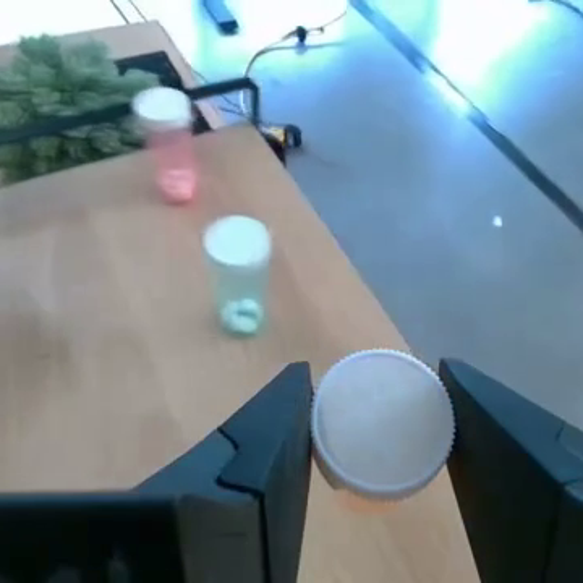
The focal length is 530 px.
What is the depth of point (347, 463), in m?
0.09
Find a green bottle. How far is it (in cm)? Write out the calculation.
Location: (238, 274)
Opposite edges: (212, 276), (268, 276)
Apparent size = 268 - 212 = 56 px
Physical size ≈ 2.3 cm
Depth = focal length × physical size / apparent size = 530 × 2.3 / 56 = 21.8 cm
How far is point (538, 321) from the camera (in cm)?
153.6
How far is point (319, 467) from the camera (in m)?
0.09
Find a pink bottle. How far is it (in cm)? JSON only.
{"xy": [167, 144], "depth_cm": 27.2}
